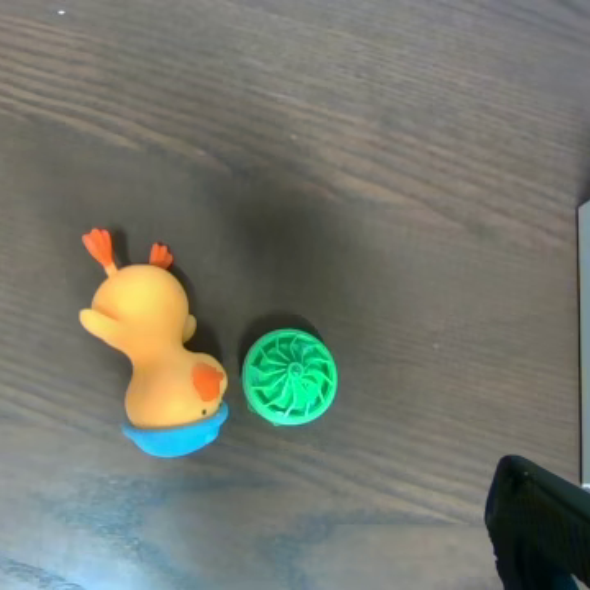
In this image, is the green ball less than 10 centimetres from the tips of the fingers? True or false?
False
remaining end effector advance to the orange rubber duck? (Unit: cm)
16 centimetres
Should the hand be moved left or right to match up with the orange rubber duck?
Left
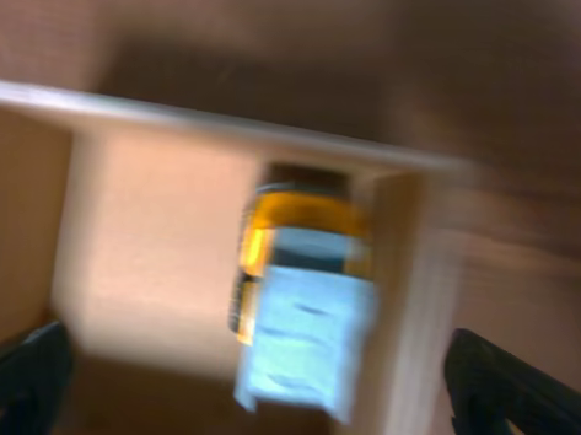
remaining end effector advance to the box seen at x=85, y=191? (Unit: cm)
16 centimetres
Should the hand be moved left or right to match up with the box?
Left
